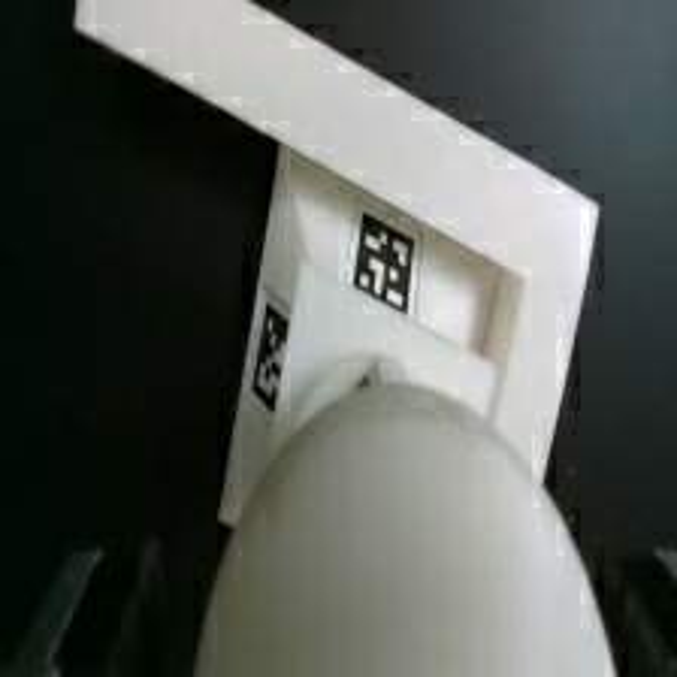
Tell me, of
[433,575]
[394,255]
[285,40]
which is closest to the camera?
[433,575]

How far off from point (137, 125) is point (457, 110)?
123 millimetres

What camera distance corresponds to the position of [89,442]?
7.61 inches

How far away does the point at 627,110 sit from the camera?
0.188 meters

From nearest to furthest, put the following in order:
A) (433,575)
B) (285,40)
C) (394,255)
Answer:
(433,575), (285,40), (394,255)

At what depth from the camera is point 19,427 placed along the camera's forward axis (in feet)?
0.629

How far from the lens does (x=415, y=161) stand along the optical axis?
0.159 m

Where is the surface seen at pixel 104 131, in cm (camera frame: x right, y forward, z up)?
(-9.1, 18.2, 4.3)

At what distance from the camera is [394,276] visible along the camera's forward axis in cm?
17.6

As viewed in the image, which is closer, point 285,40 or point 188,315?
point 285,40

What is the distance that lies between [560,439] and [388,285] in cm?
8.5

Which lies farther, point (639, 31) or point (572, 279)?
point (639, 31)

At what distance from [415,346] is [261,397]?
0.072 metres

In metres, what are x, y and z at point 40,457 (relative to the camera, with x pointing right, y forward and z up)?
(-0.122, 0.193, -0.028)

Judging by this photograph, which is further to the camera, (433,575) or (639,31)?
(639,31)

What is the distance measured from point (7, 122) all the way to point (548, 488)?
0.754 ft

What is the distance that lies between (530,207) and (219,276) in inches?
4.58

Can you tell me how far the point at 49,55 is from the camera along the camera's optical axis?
17.9 cm

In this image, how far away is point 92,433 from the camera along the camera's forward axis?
0.634 ft

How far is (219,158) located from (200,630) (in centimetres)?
11.1

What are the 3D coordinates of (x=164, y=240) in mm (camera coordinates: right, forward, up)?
(-70, 187, 20)

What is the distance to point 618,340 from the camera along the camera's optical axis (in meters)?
0.196

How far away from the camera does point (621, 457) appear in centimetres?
20.1
